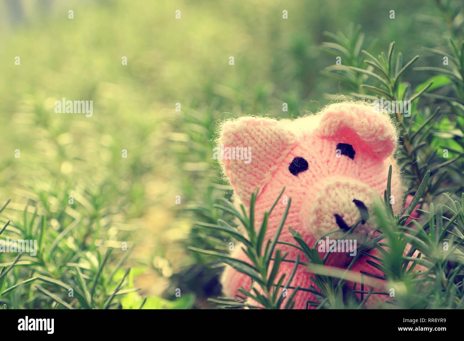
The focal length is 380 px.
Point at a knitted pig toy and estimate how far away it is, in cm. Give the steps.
Location: (312, 181)
Edges: (226, 294), (372, 106)
Size in the image = √((372 − 226)² + (294 − 106)²) = 238 px
True size ≈ 12.0 cm
Distance from the camera = focal length × true size ÷ size in the image = 380 × 12.0 ÷ 238 = 19.2 cm
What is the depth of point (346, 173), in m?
0.188
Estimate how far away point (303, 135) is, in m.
0.202
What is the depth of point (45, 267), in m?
0.229
